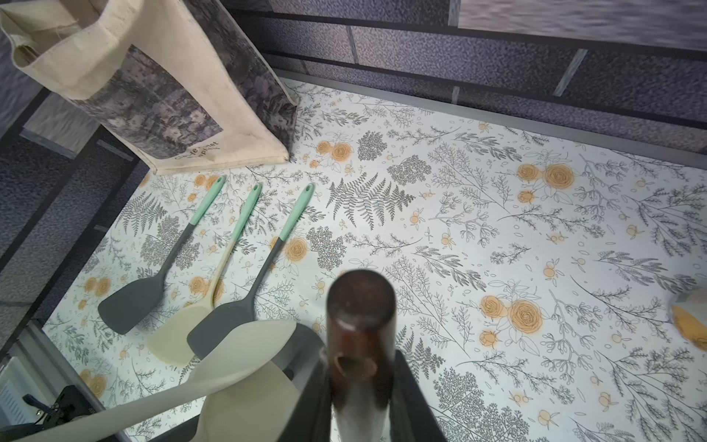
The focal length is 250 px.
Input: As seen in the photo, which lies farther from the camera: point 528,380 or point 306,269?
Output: Point 306,269.
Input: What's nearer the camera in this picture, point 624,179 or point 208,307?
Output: Point 624,179.
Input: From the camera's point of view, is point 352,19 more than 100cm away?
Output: No.
